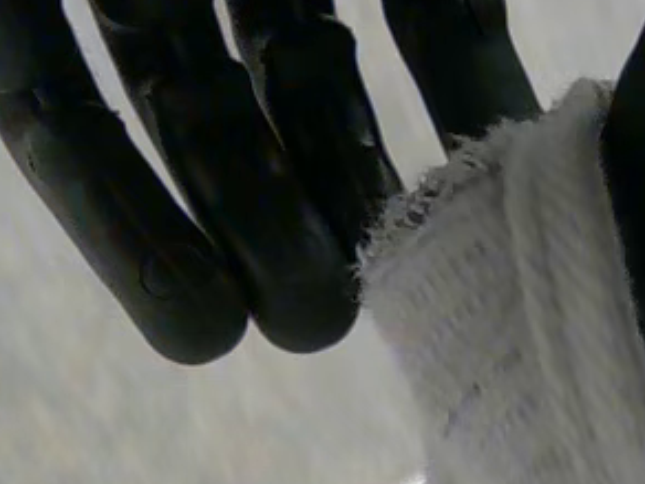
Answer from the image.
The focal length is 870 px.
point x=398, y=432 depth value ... 73.3 cm
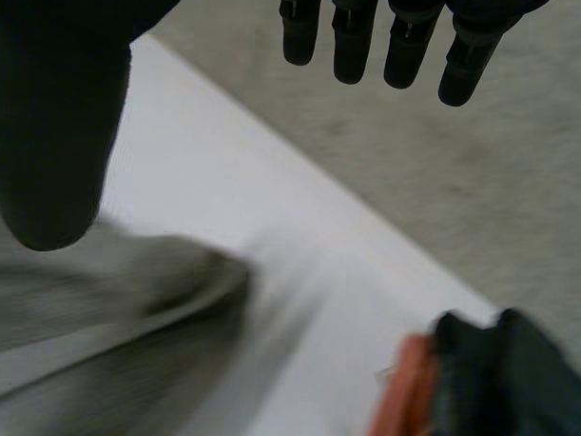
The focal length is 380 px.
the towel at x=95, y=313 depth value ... 23.4 cm
